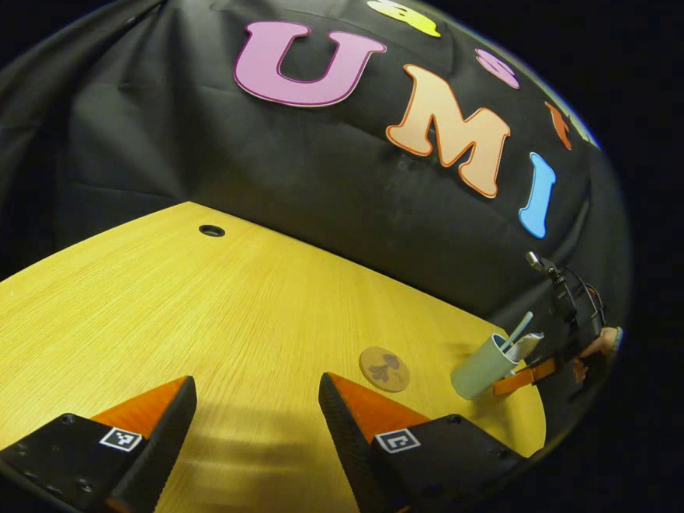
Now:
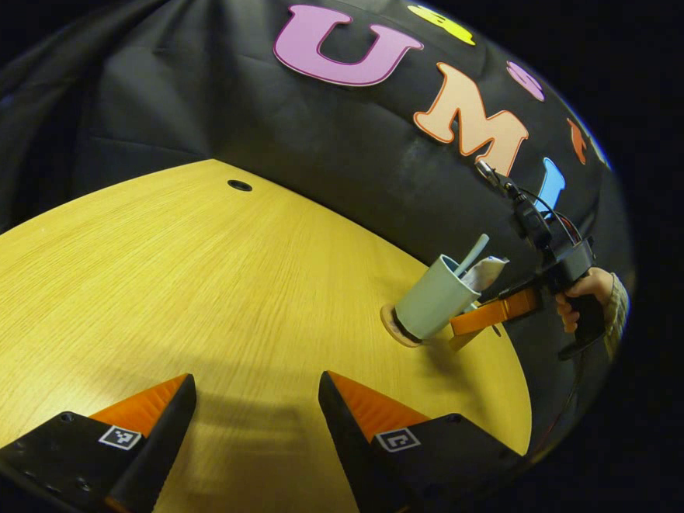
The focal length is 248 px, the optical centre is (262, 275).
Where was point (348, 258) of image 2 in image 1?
[333, 294]
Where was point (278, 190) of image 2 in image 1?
[255, 231]
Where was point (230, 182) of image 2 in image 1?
[202, 228]
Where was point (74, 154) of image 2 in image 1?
[56, 200]
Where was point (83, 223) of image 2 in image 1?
[53, 283]
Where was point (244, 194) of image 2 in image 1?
[217, 239]
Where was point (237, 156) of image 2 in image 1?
[212, 196]
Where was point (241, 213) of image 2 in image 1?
[217, 256]
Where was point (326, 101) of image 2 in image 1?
[294, 129]
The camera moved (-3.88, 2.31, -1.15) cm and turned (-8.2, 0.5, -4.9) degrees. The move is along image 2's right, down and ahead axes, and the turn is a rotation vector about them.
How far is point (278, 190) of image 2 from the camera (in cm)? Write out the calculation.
Match in image 1: (255, 231)
Lens distortion: too large to triangulate
Estimated depth ≈ 53.3 cm
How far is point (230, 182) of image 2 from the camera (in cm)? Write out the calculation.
Match in image 1: (202, 228)
Lens distortion: too large to triangulate
Estimated depth ≈ 45.7 cm
